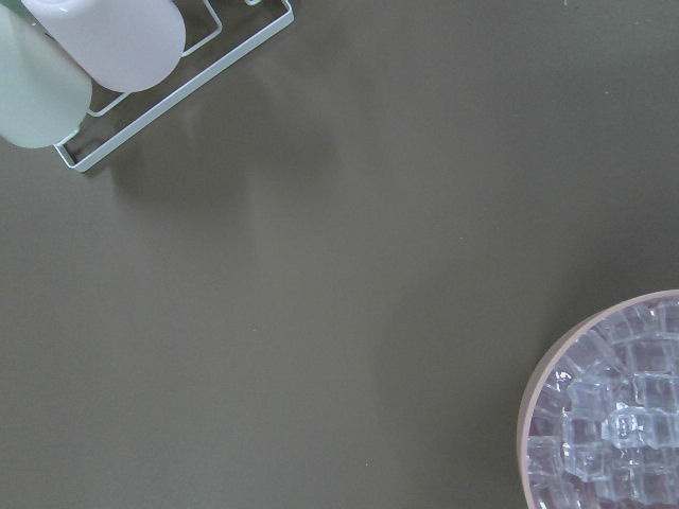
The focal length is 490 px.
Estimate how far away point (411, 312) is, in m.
0.395
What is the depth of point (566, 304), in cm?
38.7
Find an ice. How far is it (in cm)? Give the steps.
Pixel: (545, 463)
Edge pixels: (545, 437), (545, 478)
Size in the image = 478 − 437 = 41 px
Physical size ≈ 2.7 cm
Distance from the camera = focal length × physical size ÷ size in the image = 490 × 2.7 ÷ 41 = 32.3 cm
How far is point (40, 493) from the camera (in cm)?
40.4
